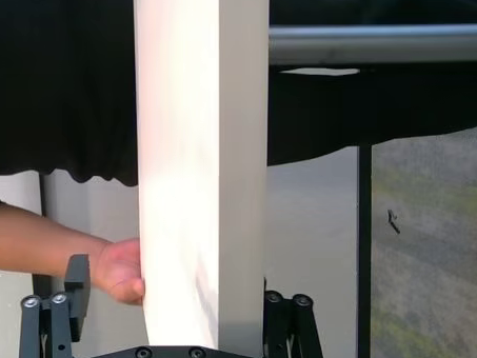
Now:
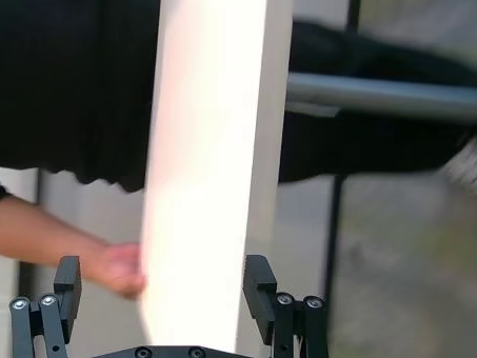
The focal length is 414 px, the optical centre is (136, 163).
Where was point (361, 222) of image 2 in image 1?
[395, 185]
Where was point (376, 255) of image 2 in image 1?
[415, 219]
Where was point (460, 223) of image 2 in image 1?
out of view
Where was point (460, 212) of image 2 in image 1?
out of view
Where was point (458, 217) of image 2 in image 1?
out of view
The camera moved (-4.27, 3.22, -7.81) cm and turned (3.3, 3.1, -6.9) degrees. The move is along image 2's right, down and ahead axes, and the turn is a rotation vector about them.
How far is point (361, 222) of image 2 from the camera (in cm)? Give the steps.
In image 1: (395, 185)
Lens distortion: small
Without the rotation = (395, 185) rotated by (-3.3, -3.1, 6.9) degrees = (361, 237)
Disparity in y = 237 - 222 = 15 px
Pixels from centre = 237 - 163 = 74 px
Depth = (focal length × move down - pixels from centre × move ahead) / disparity = (414 × 3.22 - 74 × (-7.81)) / 15 = (1333.08 - (-577.94)) / 15 = 1911.02 / 15 = 127.4 cm
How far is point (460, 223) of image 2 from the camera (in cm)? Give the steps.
In image 1: out of view, so can't triangulate
Depth ≈ 95.8 cm
